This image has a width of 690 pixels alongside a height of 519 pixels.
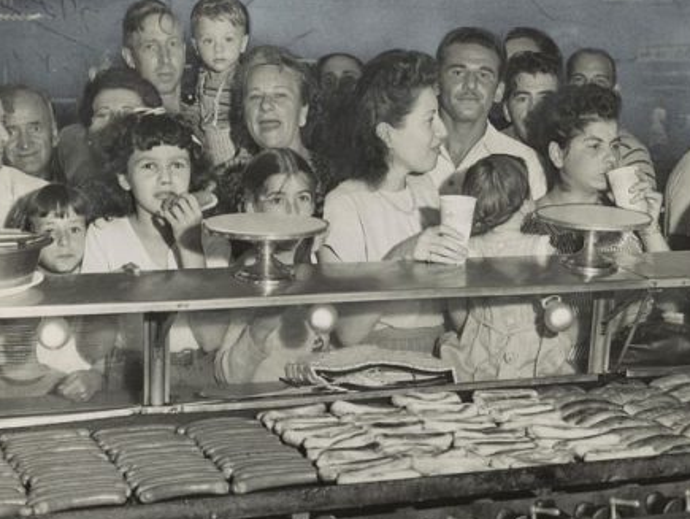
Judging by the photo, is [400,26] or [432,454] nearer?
[432,454]

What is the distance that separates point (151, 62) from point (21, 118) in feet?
2.25

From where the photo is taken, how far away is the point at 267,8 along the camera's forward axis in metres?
5.81

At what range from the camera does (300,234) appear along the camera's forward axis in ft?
14.4

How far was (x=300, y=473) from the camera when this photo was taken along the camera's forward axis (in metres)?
4.09

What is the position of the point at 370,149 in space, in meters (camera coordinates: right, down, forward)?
(0.13, -0.57, 5.98)

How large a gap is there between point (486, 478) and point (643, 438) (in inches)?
31.1

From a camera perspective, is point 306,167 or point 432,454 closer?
point 432,454

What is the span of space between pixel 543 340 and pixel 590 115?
1.33 meters

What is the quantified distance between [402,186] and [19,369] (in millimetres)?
2169

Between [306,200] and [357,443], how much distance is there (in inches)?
66.8

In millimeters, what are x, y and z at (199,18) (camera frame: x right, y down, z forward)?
(-723, -1194, 5696)

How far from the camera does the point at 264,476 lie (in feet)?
13.3

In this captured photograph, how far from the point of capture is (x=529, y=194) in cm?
616

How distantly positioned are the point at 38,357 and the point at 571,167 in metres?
2.90

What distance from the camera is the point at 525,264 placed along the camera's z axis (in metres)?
5.24

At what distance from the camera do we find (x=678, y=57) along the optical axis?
6.69m

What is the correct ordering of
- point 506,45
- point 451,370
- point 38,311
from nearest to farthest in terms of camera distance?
point 38,311 < point 451,370 < point 506,45

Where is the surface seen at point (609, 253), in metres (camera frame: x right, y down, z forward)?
(1.24, -0.03, 5.43)

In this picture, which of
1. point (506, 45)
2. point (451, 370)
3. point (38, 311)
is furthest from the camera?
point (506, 45)

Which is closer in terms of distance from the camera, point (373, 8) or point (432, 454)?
point (432, 454)

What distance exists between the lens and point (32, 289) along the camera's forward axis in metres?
4.31

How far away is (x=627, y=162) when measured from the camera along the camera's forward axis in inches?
260
